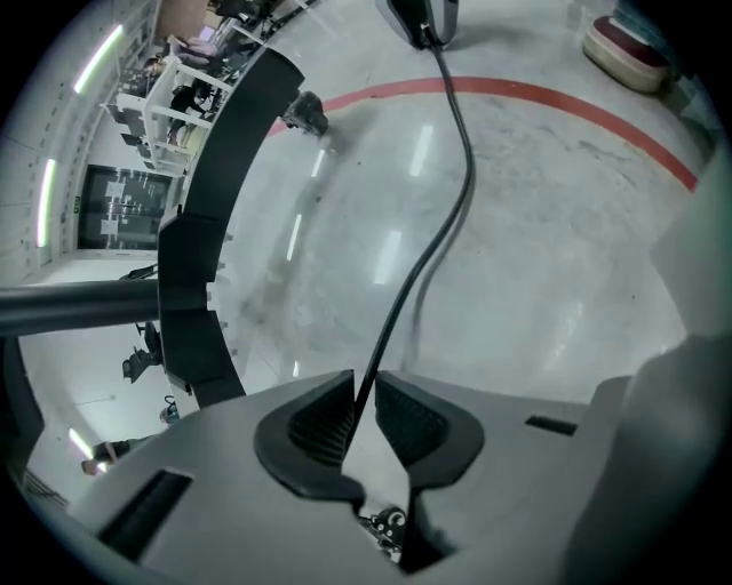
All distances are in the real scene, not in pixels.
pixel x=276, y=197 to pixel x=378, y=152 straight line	158 millimeters
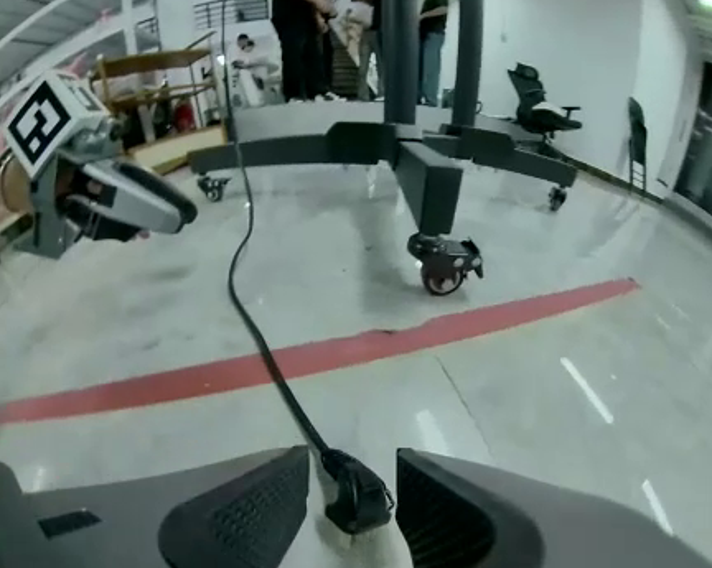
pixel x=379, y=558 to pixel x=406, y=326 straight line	165 millimeters
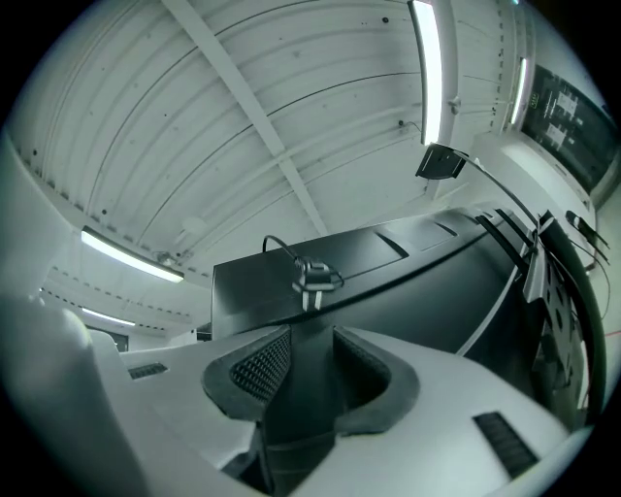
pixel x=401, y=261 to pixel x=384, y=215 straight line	2526 millimeters
